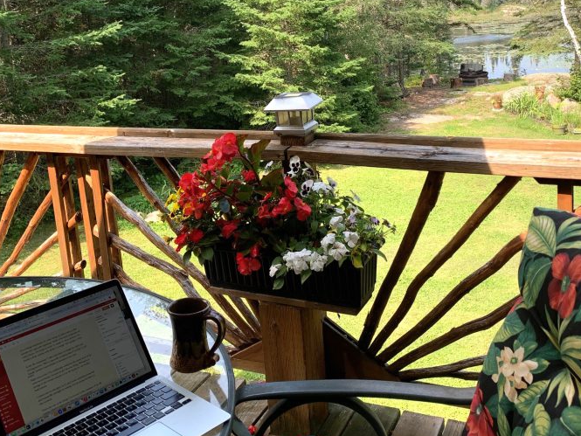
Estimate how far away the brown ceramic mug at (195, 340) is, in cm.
105.9
